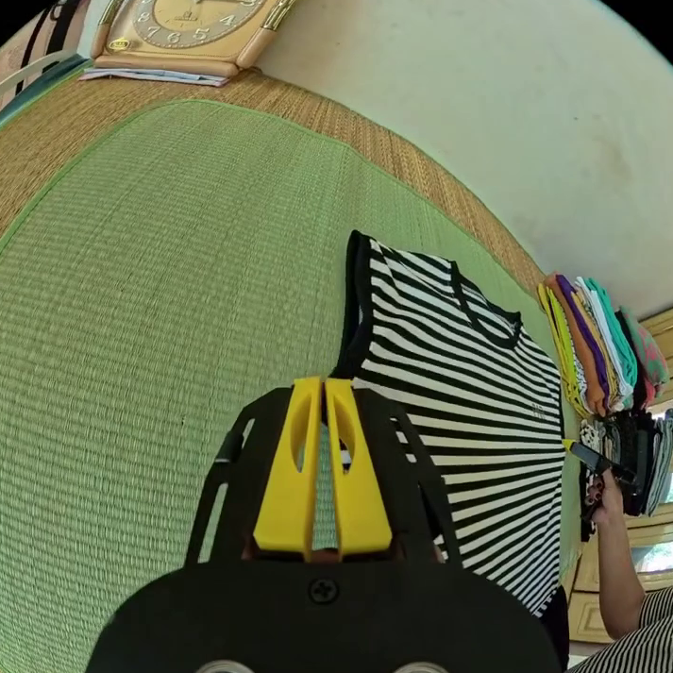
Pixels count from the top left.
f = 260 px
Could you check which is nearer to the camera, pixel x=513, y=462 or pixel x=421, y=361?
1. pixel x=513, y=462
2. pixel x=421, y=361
2
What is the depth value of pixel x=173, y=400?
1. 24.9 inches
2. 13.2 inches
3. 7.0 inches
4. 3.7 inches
3
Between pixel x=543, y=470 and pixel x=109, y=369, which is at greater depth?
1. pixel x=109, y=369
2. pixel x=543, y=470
2
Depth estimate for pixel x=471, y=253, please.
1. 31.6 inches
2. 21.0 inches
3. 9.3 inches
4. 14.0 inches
2
